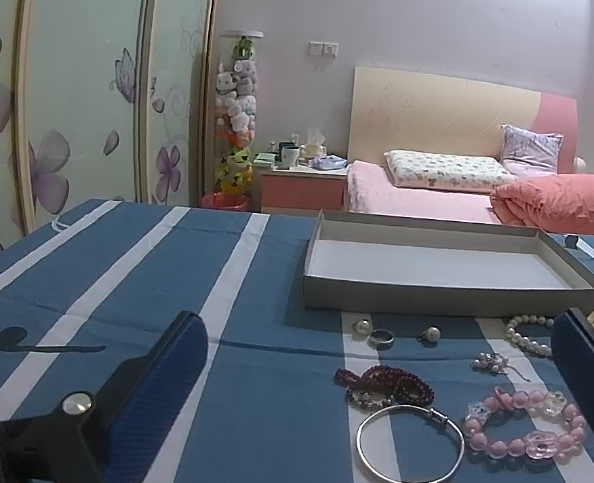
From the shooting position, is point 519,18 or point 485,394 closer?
point 485,394

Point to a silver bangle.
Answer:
[409, 448]

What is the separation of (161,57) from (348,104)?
1151 mm

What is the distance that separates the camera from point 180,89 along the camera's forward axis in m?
1.962

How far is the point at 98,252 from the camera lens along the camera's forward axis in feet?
1.581

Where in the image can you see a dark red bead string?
(386, 382)

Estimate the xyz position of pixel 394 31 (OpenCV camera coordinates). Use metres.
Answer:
(0.532, -1.221, 2.159)

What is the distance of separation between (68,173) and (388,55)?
186.3cm

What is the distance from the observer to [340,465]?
22.6cm

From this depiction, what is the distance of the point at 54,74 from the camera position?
967 millimetres

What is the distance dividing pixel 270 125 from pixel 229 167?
0.368 meters

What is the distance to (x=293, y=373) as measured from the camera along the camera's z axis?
308 mm

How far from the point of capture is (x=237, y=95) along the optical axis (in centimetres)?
217.7

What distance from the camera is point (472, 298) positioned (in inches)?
14.49

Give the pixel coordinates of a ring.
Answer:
(382, 336)

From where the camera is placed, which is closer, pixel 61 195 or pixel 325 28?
pixel 61 195

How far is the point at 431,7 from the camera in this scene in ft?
6.838

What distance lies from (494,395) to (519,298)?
0.141 m

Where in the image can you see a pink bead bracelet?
(525, 428)

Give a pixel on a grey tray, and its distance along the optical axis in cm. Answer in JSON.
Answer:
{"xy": [450, 290], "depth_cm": 36.8}

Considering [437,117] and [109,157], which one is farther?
[437,117]

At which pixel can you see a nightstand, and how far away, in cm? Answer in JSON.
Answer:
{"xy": [305, 184], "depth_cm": 216.6}

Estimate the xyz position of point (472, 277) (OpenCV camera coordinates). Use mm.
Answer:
(207, 45, 463)
